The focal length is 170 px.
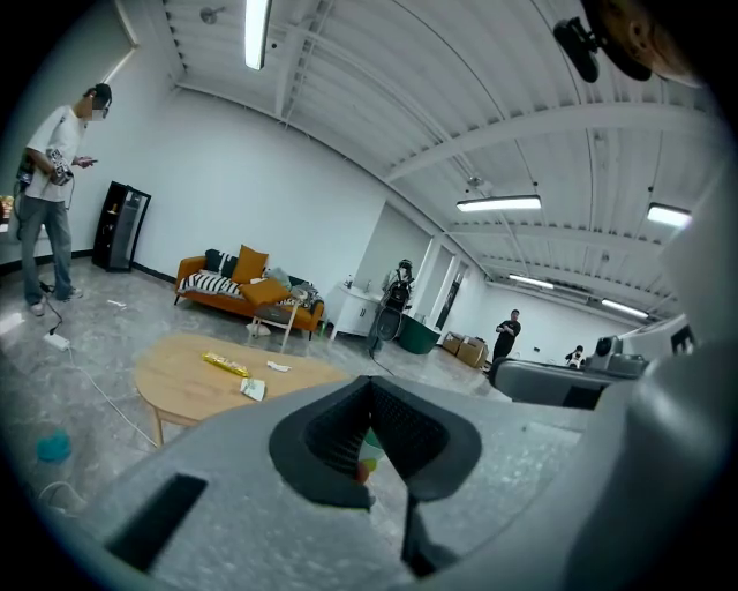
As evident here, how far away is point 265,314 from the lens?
54.98 inches

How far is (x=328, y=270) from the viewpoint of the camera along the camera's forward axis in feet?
8.960

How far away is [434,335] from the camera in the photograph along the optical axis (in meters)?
3.387

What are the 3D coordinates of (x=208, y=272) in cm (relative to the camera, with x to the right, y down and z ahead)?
(-193.5, -18.5, 167.2)

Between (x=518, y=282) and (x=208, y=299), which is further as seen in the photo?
(x=518, y=282)

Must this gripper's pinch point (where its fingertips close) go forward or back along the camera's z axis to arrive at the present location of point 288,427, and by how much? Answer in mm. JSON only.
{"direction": "back", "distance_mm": 55}

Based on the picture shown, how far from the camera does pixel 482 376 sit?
3274mm

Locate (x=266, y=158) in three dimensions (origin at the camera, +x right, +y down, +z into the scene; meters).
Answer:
(-1.401, -1.800, 1.887)

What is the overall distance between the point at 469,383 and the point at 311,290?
3164 mm

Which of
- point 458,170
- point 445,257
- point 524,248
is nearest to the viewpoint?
point 458,170

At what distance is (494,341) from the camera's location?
4699mm

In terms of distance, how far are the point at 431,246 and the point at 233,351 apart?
4037mm

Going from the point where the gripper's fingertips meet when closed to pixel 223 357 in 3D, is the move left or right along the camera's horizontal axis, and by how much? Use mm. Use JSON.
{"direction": "left", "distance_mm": 669}

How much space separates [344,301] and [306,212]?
1425mm

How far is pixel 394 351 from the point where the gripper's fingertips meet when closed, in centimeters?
320.4

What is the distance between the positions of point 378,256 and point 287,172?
2043 millimetres

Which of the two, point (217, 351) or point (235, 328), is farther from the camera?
point (235, 328)

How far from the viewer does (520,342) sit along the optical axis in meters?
4.005

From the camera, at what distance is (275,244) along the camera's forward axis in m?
2.253

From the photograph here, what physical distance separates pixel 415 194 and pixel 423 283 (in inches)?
75.82

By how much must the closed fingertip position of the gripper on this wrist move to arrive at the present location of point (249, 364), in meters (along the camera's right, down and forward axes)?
(-0.563, 0.304, 0.580)

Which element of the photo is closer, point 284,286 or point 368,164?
point 284,286

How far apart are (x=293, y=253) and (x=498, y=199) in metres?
2.869

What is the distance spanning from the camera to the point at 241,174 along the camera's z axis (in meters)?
1.787

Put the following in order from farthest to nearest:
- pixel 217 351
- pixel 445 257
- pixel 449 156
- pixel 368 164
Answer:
pixel 445 257 → pixel 368 164 → pixel 449 156 → pixel 217 351

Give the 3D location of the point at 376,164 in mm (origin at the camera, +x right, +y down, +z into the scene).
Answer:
(141, -2048, 2530)

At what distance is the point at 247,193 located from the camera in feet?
6.221
